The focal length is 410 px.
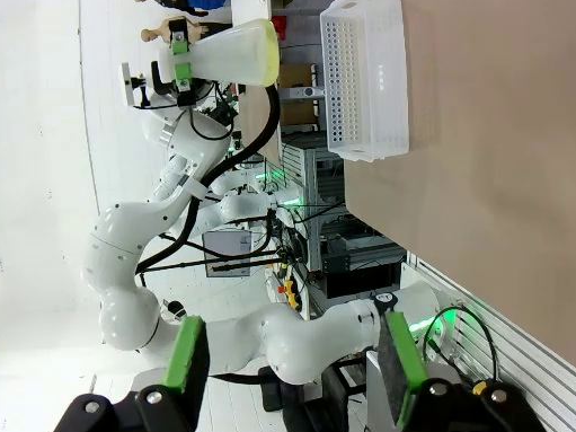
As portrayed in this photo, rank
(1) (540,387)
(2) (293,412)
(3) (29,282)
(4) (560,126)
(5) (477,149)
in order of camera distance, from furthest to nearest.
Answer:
(3) (29,282) → (2) (293,412) → (1) (540,387) → (5) (477,149) → (4) (560,126)

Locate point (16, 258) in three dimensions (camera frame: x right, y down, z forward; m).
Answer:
(-3.172, 0.493, 4.010)

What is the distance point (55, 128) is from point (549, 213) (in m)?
4.638

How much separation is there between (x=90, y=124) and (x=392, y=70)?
13.854 ft

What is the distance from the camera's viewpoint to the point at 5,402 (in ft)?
8.732

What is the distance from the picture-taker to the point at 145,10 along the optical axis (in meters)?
3.979

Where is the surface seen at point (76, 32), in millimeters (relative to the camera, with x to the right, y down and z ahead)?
(-2331, -2044, 3766)

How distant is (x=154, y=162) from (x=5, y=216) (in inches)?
75.38

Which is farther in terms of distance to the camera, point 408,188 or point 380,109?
point 408,188

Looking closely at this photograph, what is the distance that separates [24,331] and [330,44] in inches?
177.47

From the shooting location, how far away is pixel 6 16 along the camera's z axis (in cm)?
343.5

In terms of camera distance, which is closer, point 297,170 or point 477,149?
point 477,149

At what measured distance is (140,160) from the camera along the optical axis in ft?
14.147

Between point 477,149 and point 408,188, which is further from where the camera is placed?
point 408,188

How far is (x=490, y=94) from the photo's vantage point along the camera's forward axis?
44.4 centimetres

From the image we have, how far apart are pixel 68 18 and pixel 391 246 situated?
411.1cm

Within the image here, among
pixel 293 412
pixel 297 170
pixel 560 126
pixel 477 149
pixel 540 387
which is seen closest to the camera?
pixel 560 126

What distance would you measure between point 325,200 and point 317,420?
1.458 metres

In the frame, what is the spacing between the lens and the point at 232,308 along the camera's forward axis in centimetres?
394.1

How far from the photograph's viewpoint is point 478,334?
718 mm

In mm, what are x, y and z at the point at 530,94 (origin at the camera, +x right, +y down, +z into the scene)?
(267, -134, 380)

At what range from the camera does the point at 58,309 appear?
425.0 centimetres

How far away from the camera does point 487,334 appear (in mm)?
684
